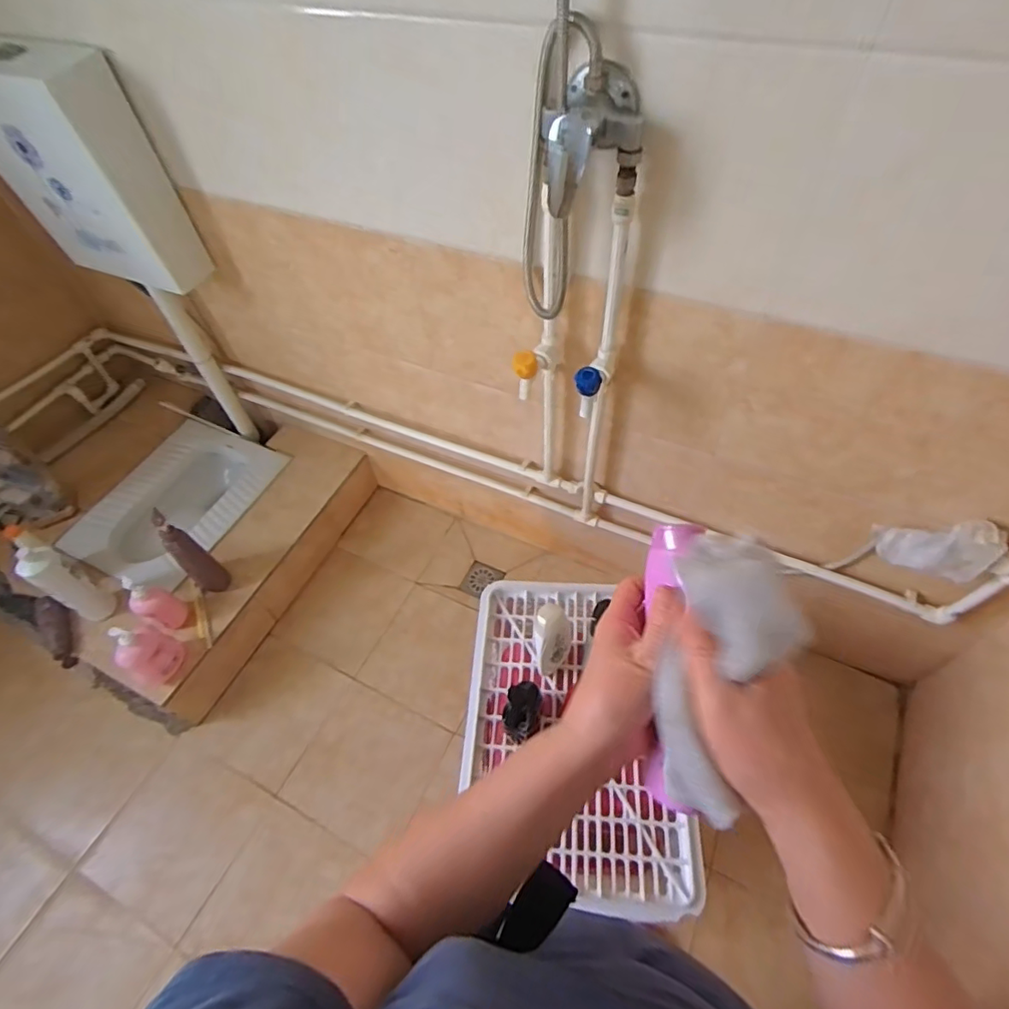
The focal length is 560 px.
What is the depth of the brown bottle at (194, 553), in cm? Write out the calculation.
Endpoints: (151, 516), (229, 586)
Physical span ≈ 25.5 cm
Apparent span = √((229 - 151)² + (586 - 516)²) = 105 px
Depth = focal length · physical span / apparent span = 560 · 25.5 / 105 = 136.0 cm
